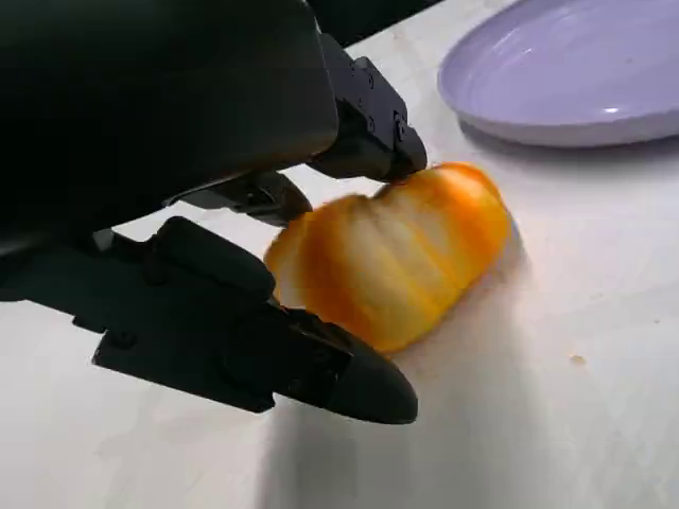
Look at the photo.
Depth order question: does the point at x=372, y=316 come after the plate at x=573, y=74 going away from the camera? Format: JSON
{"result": false}

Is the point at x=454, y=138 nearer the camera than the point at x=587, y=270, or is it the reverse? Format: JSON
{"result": "point at x=587, y=270"}

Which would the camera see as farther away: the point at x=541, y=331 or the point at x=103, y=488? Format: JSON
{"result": "point at x=103, y=488"}

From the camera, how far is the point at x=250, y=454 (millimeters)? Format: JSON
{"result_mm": 156}

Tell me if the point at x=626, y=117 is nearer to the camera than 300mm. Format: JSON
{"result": true}

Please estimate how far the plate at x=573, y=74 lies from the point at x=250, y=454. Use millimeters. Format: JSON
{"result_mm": 258}

